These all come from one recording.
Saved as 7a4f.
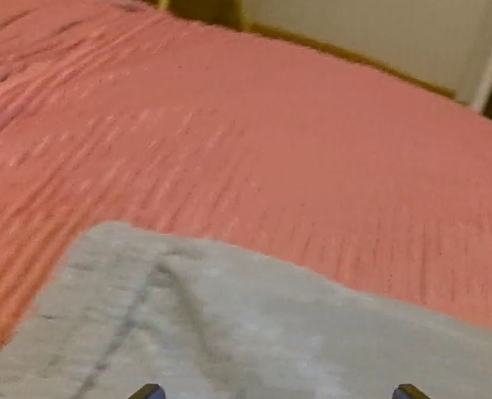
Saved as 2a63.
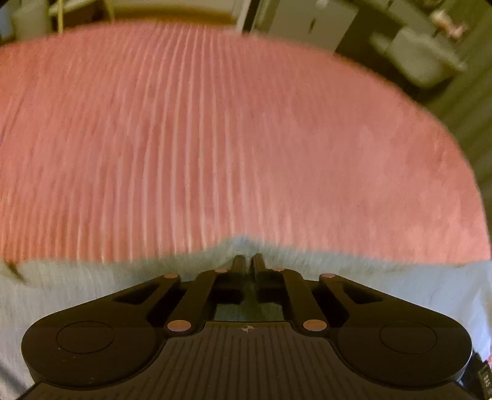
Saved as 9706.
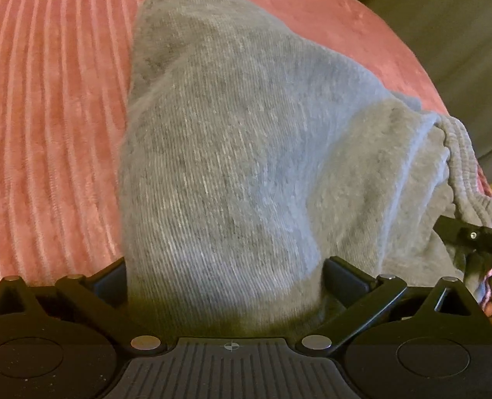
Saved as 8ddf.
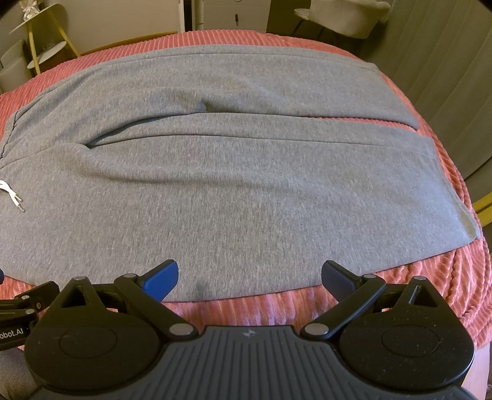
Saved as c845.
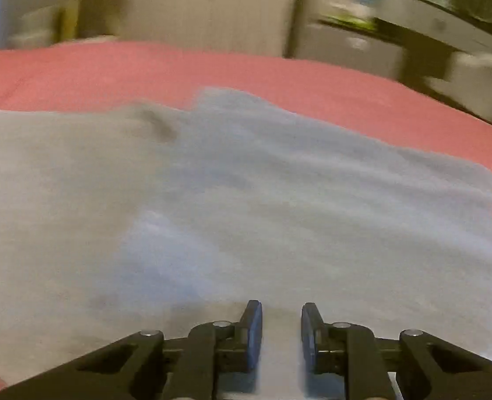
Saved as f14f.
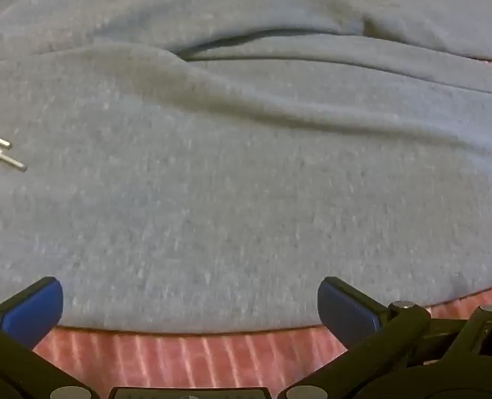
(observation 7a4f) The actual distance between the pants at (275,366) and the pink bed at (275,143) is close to 24.7 centimeters.
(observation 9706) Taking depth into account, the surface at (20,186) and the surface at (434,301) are 14.7 centimeters apart.
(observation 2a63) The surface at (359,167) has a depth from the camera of 22.5 centimeters.
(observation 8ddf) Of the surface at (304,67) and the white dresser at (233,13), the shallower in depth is the surface at (304,67).
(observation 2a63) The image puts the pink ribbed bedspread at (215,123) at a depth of 19.3 centimeters.
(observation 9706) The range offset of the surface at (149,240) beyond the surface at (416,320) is 2.5 centimeters.
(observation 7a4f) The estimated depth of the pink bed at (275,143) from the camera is 43.4 centimeters.
